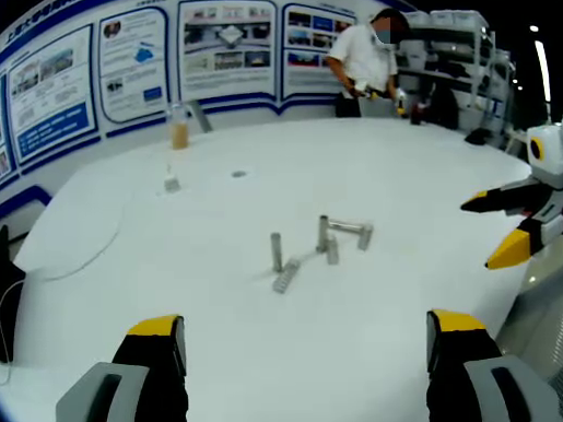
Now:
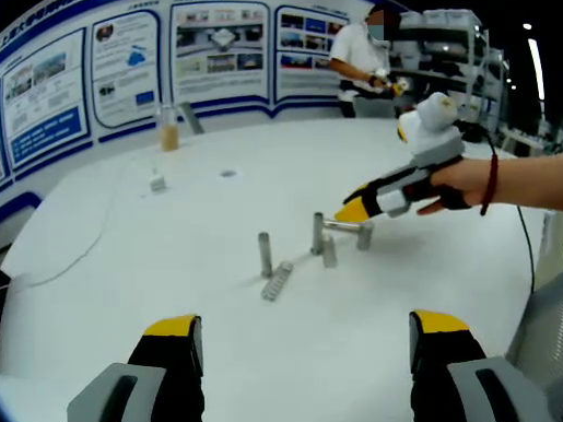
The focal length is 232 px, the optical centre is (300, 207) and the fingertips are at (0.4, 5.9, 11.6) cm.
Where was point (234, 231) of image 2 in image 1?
[246, 230]
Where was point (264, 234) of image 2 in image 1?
[275, 234]
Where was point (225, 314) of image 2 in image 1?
[236, 308]
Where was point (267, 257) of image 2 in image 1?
[278, 255]
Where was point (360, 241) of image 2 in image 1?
[360, 240]
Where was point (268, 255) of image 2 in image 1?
[279, 253]
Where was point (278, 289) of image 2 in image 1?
[287, 283]
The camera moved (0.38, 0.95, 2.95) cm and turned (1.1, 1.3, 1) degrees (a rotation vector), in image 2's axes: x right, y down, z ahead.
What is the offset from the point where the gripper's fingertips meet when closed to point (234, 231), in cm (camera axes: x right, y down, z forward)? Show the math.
In image 1: (246, 230)
Lens distortion: small
Without the rotation = (246, 230) rotated by (-1.1, -1.3, -1) degrees = (241, 236)
Parallax in x = 241 − 234 = 7 px, too small to triangulate
Depth ≈ 33.8 cm
Right of the camera ≈ -10.0 cm
Down from the camera ≈ 3.5 cm
Offset = (right, down, depth) − fingertips = (-10.0, 3.5, 33.8) − (0.4, 5.9, 11.6) = (-10.4, -2.4, 22.2) cm
Is that point where the fingertips would close? no
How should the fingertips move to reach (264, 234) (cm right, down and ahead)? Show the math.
In image 1: (275, 234)
Lens distortion: small
Without the rotation = (275, 234) rotated by (-1.1, -1.3, -1) degrees = (270, 239)
Parallax in x = 270 − 264 = 6 px, too small to triangulate
Depth ≈ 23.8 cm
Right of the camera = (x − centre x) × depth ÷ focal length = (264 − 300) × 23.8 ÷ 232 = -3.7 cm
Down from the camera = (y − centre y) × depth ÷ focal length = (234 − 207) × 23.8 ÷ 232 = 2.8 cm
Offset = (right, down, depth) − fingertips = (-3.7, 2.8, 23.8) − (0.4, 5.9, 11.6) = (-4.1, -3.1, 12.2) cm
Is that point where the fingertips would close? no
